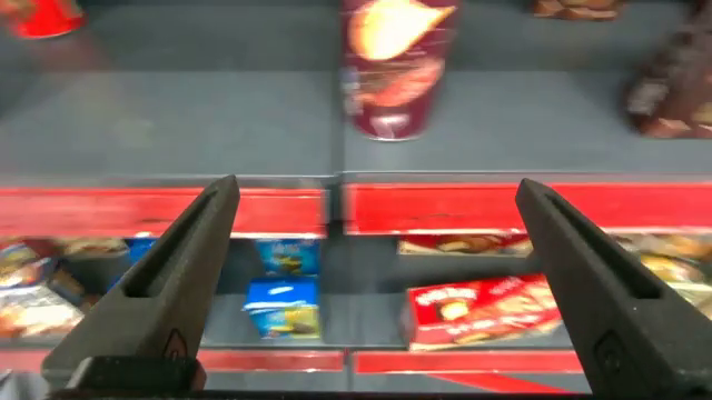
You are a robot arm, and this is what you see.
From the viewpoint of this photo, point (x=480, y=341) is 55.0 cm away.
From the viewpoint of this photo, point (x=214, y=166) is 26.9 cm away.
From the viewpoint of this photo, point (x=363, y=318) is 59.5 cm away.
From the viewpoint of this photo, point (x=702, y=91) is 24.1 cm away.
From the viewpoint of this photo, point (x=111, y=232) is 27.4 cm away.
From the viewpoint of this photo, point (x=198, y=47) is 37.2 cm away.
